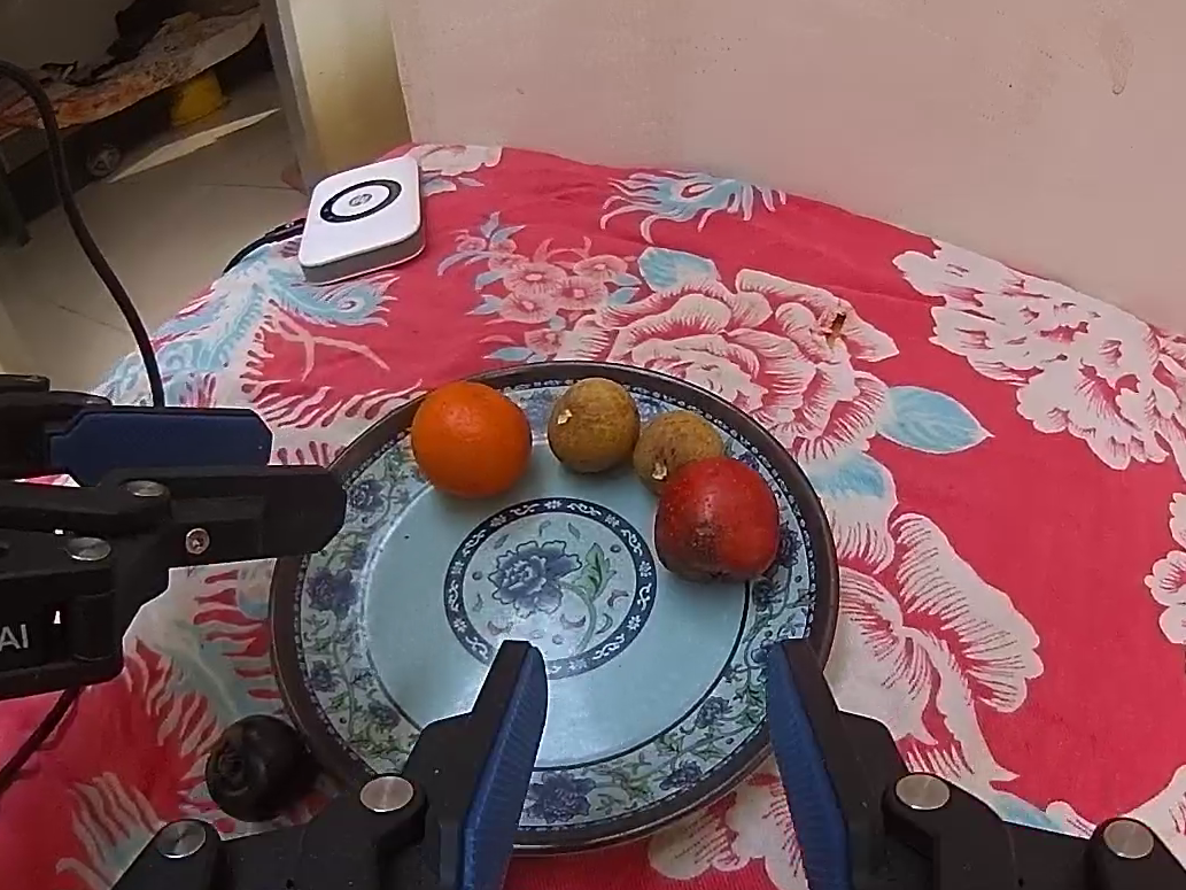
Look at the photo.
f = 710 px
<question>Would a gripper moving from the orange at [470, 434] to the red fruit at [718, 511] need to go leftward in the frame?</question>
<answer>No</answer>
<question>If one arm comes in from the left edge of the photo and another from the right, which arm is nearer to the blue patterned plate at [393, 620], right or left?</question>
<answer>Left</answer>
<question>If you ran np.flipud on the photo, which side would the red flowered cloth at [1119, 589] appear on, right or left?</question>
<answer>Right</answer>
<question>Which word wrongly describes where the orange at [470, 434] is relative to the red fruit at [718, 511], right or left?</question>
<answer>Right</answer>
